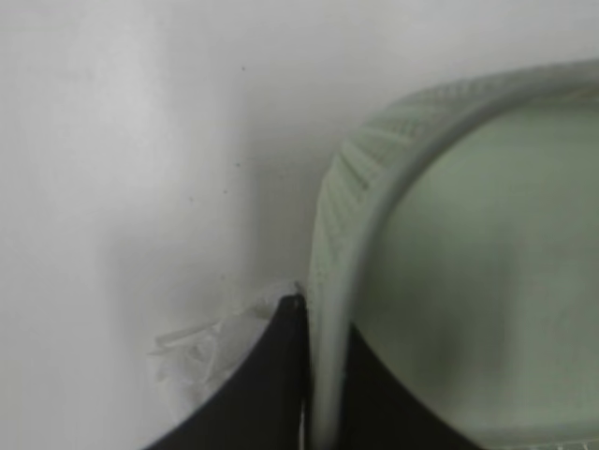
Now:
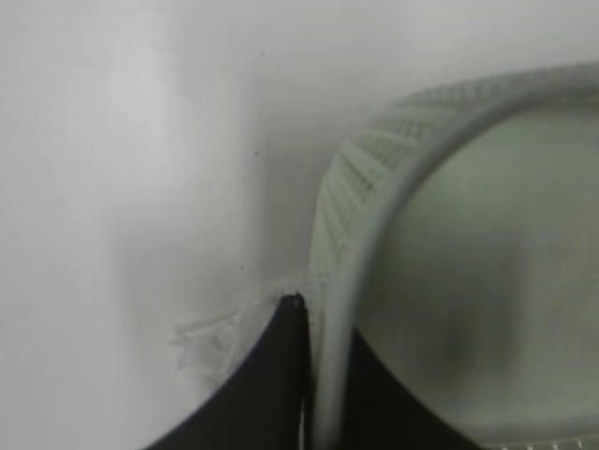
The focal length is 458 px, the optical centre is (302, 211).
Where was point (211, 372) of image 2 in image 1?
[192, 383]
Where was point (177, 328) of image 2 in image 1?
[157, 339]
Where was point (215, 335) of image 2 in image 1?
[195, 345]
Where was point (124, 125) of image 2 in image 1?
[107, 133]
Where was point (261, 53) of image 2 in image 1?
[246, 65]
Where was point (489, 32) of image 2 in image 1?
[469, 49]
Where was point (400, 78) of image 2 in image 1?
[382, 92]
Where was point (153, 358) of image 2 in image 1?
[132, 369]
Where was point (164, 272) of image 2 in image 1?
[145, 281]
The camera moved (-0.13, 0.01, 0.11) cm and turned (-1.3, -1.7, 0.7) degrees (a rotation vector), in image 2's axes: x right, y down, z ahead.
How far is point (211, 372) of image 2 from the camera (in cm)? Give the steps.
Same point in image 1: (192, 383)
Lens distortion: small
Without the rotation = (192, 383) rotated by (1.3, 1.7, -0.7) degrees = (209, 371)
Parallax in x = 209 - 211 = -2 px, too small to triangulate
Depth ≈ 18.7 cm
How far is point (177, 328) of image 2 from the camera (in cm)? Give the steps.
Same point in image 1: (157, 339)
Lens distortion: small
Without the rotation = (157, 339) rotated by (1.3, 1.7, -0.7) degrees = (174, 328)
Parallax in x = 174 - 177 = -3 px, too small to triangulate
Depth ≈ 18.7 cm
